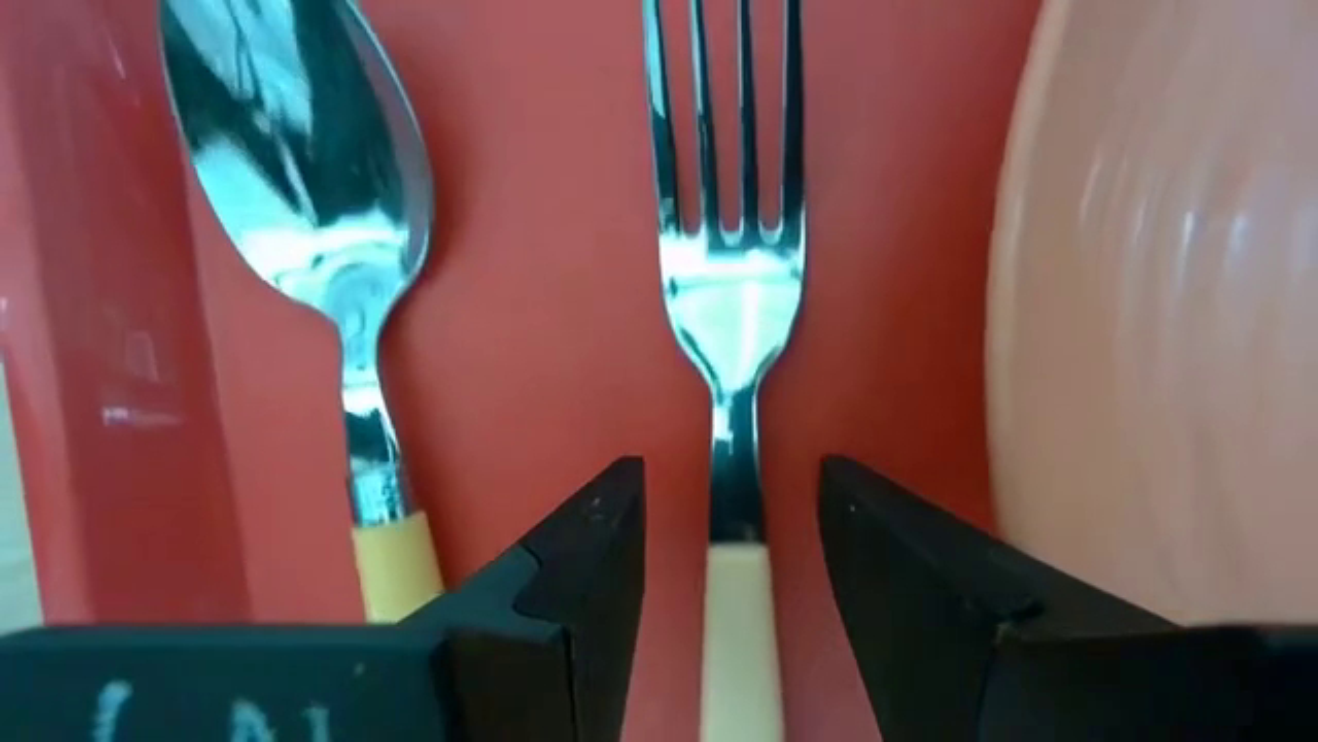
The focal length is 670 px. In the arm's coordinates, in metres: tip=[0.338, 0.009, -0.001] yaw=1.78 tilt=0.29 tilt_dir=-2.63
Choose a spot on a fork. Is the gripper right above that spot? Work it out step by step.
Fork: pixel (725, 310)
Going straight down, the gripper lands at: (726, 488)
Gap right in the image ~ 0.000 m
Gap up in the image ~ 0.030 m
Image right, in the arm's axes = (cos(yaw), sin(yaw)) = (cos(1.78), sin(1.78)) = (-0.208, 0.978)
Image up, in the arm's axes = (-sin(yaw), cos(yaw)) = (-0.978, -0.208)
Move = gap right * image right + gap up * image up = 0.000 * (-0.208, 0.978) + 0.030 * (-0.978, -0.208) = (-0.029, -0.006) m
Target = tip + move = (0.338, 0.009) + (-0.029, -0.006) = (0.309, 0.003) m
Length of the move = sqrt((-0.029)**2 + (-0.006)**2) = 0.030 m
Lined up (within 0.02 m)? 0.030 >= 0.02, so no
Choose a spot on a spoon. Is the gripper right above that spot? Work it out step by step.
Spoon: pixel (311, 207)
Going straight down, the gripper lands at: (726, 488)
Gap right in the image ~ -0.071 m
Gap up in the image ~ 0.049 m
Image right, in the arm's axes = (cos(yaw), sin(yaw)) = (cos(1.78), sin(1.78)) = (-0.208, 0.978)
Image up, in the arm's axes = (-sin(yaw), cos(yaw)) = (-0.978, -0.208)
Move = gap right * image right + gap up * image up = -0.071 * (-0.208, 0.978) + 0.049 * (-0.978, -0.208) = (-0.033, -0.080) m
Target = tip + move = (0.338, 0.009) + (-0.033, -0.080) = (0.305, -0.071) m
Length of the move = sqrt((-0.033)**2 + (-0.080)**2) = 0.087 m
Lined up (within 0.02 m)? 0.087 >= 0.02, so no
